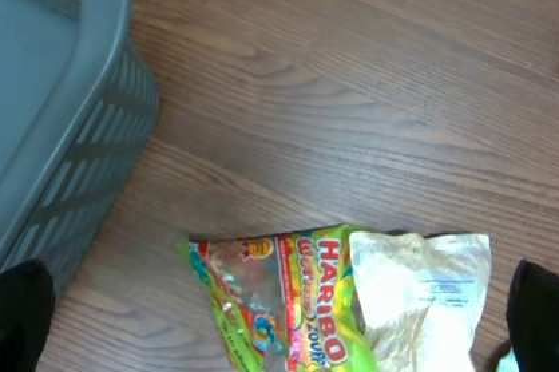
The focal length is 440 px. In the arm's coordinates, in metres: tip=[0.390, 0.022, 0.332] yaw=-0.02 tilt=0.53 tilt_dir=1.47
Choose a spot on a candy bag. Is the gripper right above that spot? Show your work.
Candy bag: pixel (278, 279)
Spot straight below the gripper: (258, 193)
Gap right in the picture: about 0.018 m
Gap up in the picture: about -0.074 m
Picture right, in the arm's axes = (cos(yaw), sin(yaw)) = (cos(-0.02), sin(-0.02)) = (1.000, -0.020)
Picture up, in the arm's axes = (-sin(yaw), cos(yaw)) = (0.020, 1.000)
Move = gap right * picture right + gap up * picture up = 0.018 * (1.000, -0.020) + (-0.074) * (0.020, 1.000) = (0.017, -0.074) m
Goal = tip + move = (0.390, 0.022) + (0.017, -0.074) = (0.407, -0.052) m
Distance to move = sqrt(0.017^2 + (-0.074)^2) = 0.076 m
Lined up (within 0.02 m)? 0.076 >= 0.02, so no
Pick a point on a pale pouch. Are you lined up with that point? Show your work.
Pale pouch: pixel (421, 277)
Spot straight below the gripper: (258, 193)
Gap right in the picture: about 0.144 m
Gap up in the picture: about -0.070 m
Picture right, in the arm's axes = (cos(yaw), sin(yaw)) = (cos(-0.02), sin(-0.02)) = (1.000, -0.020)
Picture up, in the arm's axes = (-sin(yaw), cos(yaw)) = (0.020, 1.000)
Move = gap right * picture right + gap up * picture up = 0.144 * (1.000, -0.020) + (-0.070) * (0.020, 1.000) = (0.143, -0.073) m
Goal = tip + move = (0.390, 0.022) + (0.143, -0.073) = (0.533, -0.051) m
Distance to move = sqrt(0.143^2 + (-0.073)^2) = 0.161 m
Lined up (within 0.02 m)? 0.161 >= 0.02, so no
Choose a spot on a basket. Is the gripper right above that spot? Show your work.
Basket: pixel (2, 98)
Spot straight below the gripper: (258, 193)
Gap right in the picture: about -0.254 m
Gap up in the picture: about 0.090 m
Picture right, in the arm's axes = (cos(yaw), sin(yaw)) = (cos(-0.02), sin(-0.02)) = (1.000, -0.020)
Picture up, in the arm's axes = (-sin(yaw), cos(yaw)) = (0.020, 1.000)
Move = gap right * picture right + gap up * picture up = -0.254 * (1.000, -0.020) + 0.090 * (0.020, 1.000) = (-0.252, 0.095) m
Goal = tip + move = (0.390, 0.022) + (-0.252, 0.095) = (0.138, 0.117) m
Distance to move = sqrt((-0.252)^2 + 0.095^2) = 0.269 m
Lined up (within 0.02 m)? 0.269 >= 0.02, so no
